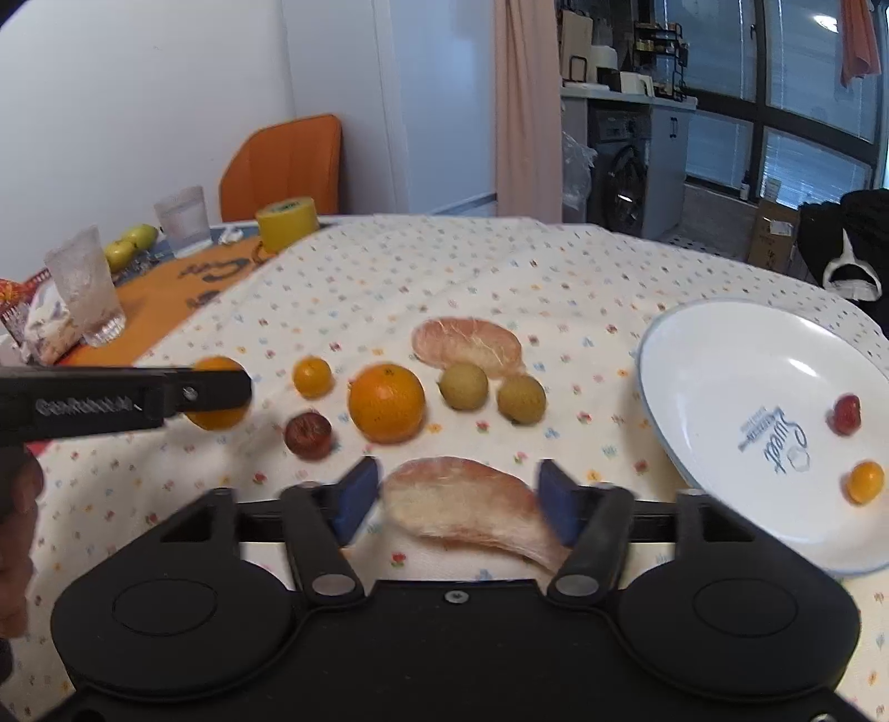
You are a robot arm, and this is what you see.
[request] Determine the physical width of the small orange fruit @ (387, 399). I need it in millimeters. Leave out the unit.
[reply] 41
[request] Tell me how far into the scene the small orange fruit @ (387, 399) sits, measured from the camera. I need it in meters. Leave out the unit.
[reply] 0.205
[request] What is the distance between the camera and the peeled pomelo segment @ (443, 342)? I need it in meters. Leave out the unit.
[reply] 0.265
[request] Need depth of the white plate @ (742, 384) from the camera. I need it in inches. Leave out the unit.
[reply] 8.7
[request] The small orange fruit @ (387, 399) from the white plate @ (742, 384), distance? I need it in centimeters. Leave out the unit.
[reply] 21.8
